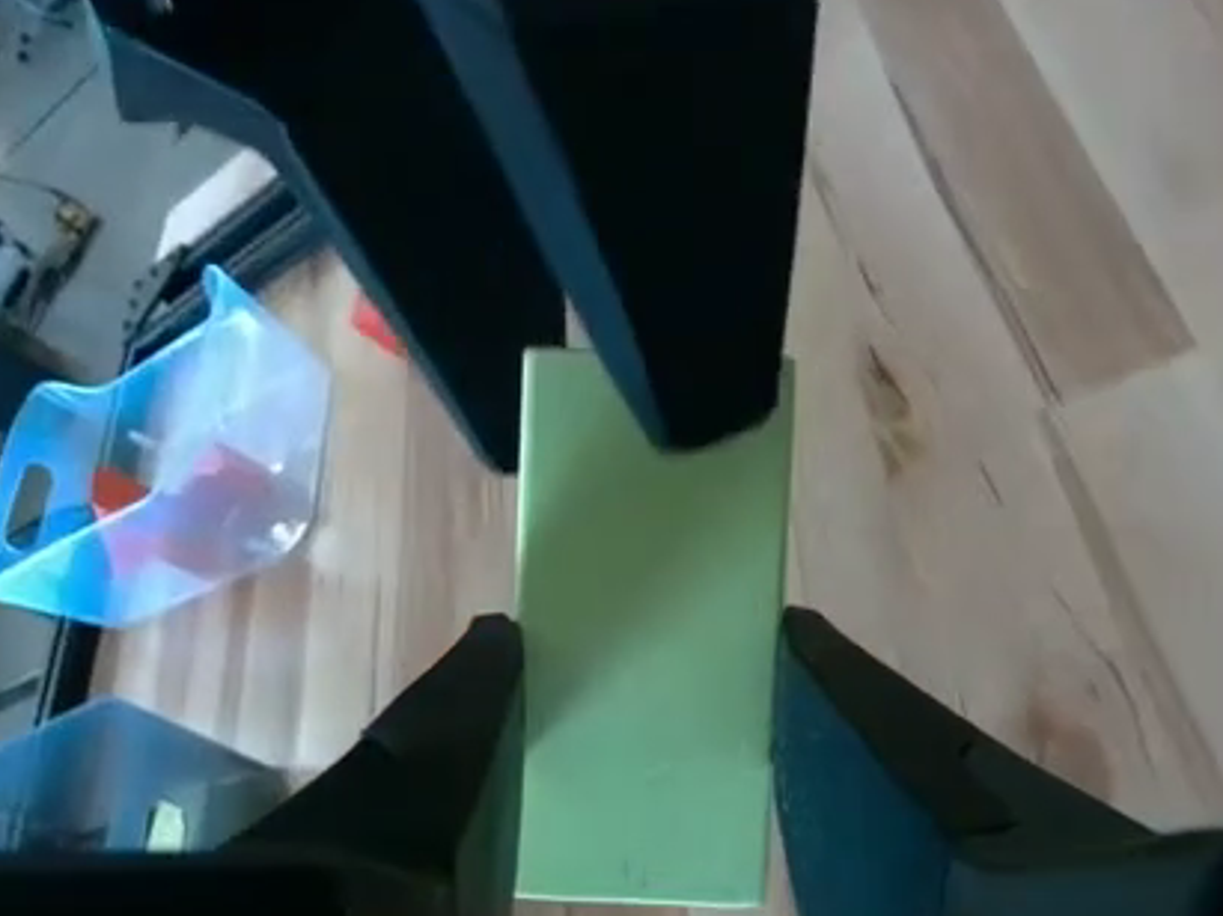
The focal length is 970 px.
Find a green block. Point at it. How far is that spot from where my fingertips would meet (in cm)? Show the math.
Where the fingertips would meet: pixel (647, 668), depth ≈ 11.0 cm
Green block: pixel (653, 530), depth ≈ 10.2 cm
Forward = object depth - fingertip depth = 10.2 - 11.0 = -0.8 cm
Right of the fingertips ≈ 0.0 cm
Down from the fingertips ≈ -1.6 cm
Total distance = √(forward² + right² + down²) = √((-0.8)² + 0.0² + (-1.6)²) = 1.8 cm
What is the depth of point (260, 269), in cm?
64.9
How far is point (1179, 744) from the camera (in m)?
0.223
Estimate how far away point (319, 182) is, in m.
0.113
